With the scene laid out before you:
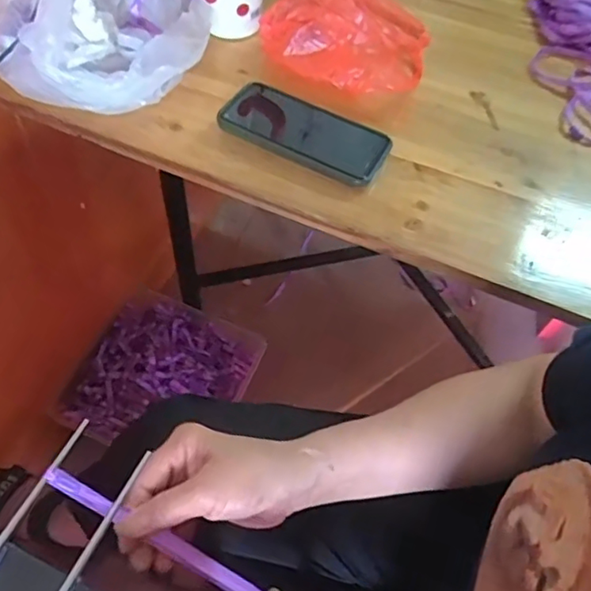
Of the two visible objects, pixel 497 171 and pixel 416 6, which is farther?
pixel 416 6

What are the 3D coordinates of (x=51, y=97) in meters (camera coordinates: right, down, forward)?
(-0.239, -0.195, 0.548)

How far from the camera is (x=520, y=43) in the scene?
678mm

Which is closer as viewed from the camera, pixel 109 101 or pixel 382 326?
pixel 109 101

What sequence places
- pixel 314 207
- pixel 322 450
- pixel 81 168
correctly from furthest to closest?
pixel 81 168
pixel 314 207
pixel 322 450

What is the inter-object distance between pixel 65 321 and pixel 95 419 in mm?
185

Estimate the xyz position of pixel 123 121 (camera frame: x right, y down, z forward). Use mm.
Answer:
(-170, -172, 552)

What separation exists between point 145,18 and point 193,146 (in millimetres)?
185

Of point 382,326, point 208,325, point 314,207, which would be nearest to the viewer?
point 314,207

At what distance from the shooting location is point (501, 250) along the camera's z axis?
0.505 meters

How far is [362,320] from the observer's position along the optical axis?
129.7cm

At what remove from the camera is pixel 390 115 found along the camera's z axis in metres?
0.581

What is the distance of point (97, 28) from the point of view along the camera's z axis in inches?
21.93

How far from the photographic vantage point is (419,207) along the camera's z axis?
0.524 m

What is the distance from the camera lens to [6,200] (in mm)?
769

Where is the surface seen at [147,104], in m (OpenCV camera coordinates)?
(-0.150, -0.193, 0.567)

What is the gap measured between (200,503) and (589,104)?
56.5 centimetres

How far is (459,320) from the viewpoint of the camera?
1.079 metres

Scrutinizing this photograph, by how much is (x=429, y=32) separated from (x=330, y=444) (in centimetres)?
52.2

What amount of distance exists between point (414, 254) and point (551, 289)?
0.398ft

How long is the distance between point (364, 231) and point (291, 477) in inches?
8.87

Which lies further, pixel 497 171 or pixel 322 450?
pixel 497 171

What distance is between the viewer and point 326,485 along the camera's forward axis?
0.399m
